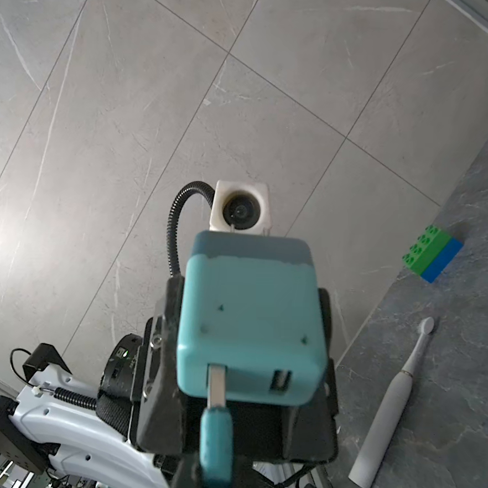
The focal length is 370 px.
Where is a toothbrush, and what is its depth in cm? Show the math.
Location: (395, 399)
Endpoints: (358, 484), (430, 317)
Apparent size = √((430 - 358)² + (484 - 317)²) = 182 px
Actual size ≈ 20.9 cm
Depth = focal length · actual size / apparent size = 370 · 20.9 / 182 = 42.5 cm
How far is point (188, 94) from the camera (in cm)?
65.5
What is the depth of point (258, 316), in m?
0.105
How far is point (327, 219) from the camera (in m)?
0.684
